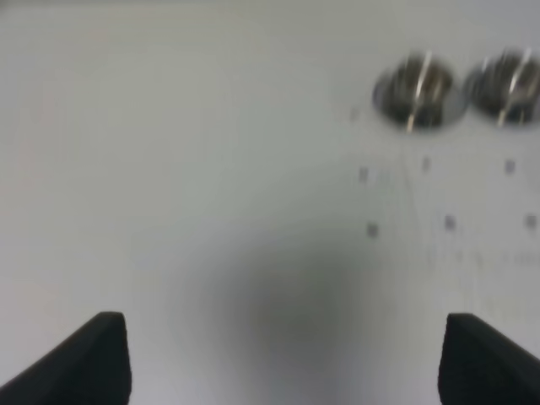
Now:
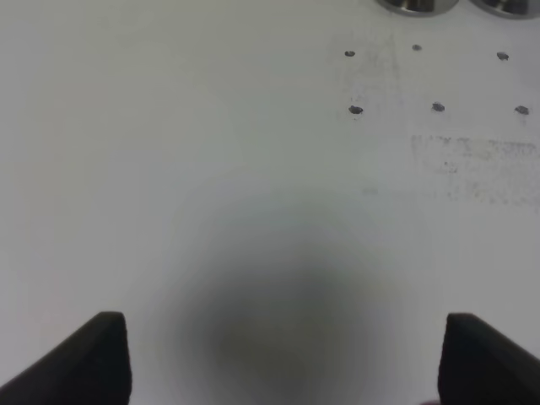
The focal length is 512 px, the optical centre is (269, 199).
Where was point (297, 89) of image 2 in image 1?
[317, 213]
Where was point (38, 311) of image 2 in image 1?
out of view
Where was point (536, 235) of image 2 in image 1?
out of view
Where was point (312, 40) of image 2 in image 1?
[328, 161]
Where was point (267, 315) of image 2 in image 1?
out of view
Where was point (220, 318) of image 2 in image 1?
out of view
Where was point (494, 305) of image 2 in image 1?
out of view
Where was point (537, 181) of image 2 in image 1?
out of view
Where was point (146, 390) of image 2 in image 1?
out of view
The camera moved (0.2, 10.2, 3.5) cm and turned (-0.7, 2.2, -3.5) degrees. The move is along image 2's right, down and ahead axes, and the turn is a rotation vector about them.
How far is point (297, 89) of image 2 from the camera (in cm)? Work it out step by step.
In image 1: (317, 213)
Lens distortion: small
With the camera's turn undone = (317, 213) rotated by (0.7, -2.2, 3.5) degrees = (296, 209)
Parallax in y = 209 - 89 = 120 px
Pixels from centre = 209 - 199 = 10 px
Depth = (focal length * move down - pixels from centre * move ahead) / parallax = (512 * 10.2 - 10 * 3.5) / 120 = (5222.4 - 35) / 120 = 5187.4 / 120 = 43.2 cm
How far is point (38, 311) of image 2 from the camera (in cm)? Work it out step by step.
In image 1: out of view, so can't triangulate
Estimated depth ~ 32.2 cm
